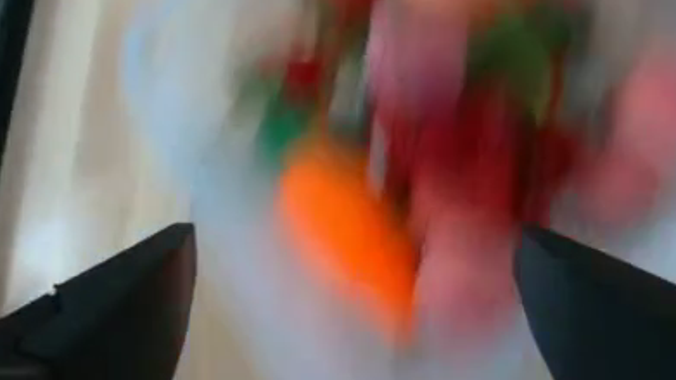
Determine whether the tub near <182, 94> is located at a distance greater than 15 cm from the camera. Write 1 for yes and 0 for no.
1
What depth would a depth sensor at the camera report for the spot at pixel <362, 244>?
19.5 cm
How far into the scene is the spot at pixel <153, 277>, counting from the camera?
8.2 cm
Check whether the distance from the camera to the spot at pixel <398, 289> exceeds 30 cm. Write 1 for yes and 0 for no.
0
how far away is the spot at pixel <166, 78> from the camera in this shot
29.2 cm
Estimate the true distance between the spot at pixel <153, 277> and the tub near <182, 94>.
22.0 cm
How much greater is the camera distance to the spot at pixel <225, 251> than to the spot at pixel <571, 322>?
16.6 cm
